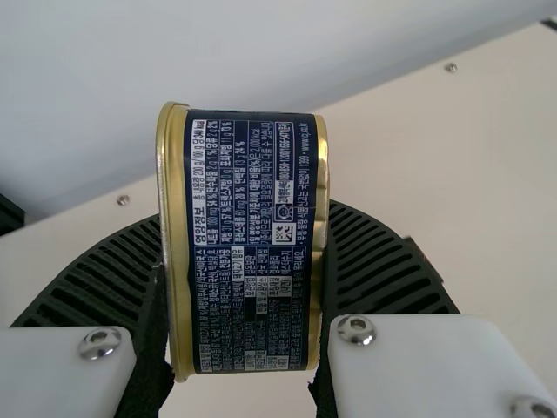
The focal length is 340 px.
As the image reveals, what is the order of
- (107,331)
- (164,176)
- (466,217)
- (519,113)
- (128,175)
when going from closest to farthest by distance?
(107,331) → (164,176) → (466,217) → (519,113) → (128,175)

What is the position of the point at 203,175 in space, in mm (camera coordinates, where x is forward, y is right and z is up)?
(93, -21, 8)

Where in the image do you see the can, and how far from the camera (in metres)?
(248,261), 0.100 metres

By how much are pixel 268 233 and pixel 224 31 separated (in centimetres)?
32.5

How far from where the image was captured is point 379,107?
408 millimetres

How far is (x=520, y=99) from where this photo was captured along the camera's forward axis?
0.387m

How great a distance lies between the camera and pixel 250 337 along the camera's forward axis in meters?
0.105

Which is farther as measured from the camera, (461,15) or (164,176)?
(461,15)

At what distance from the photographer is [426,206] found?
332 mm

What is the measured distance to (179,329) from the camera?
10.2 centimetres

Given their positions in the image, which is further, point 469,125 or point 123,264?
point 469,125

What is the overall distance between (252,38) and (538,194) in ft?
1.093

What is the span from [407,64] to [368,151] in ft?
0.638

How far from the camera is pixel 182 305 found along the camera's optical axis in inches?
3.96

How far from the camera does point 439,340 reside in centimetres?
6.5

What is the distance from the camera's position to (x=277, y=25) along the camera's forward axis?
374mm

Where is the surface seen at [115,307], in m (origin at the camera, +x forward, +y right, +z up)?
(0.082, -0.040, -0.025)
